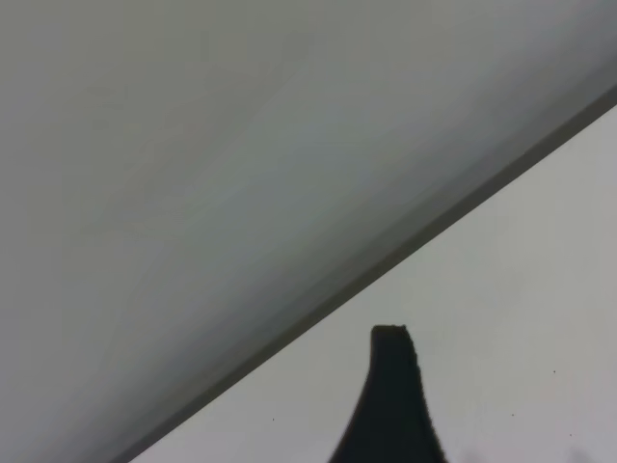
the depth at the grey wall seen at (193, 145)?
Around 0.314m
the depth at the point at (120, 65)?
Around 0.267m
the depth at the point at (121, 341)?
Around 0.426m
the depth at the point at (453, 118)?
Around 0.424m
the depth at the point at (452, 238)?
Around 0.429m
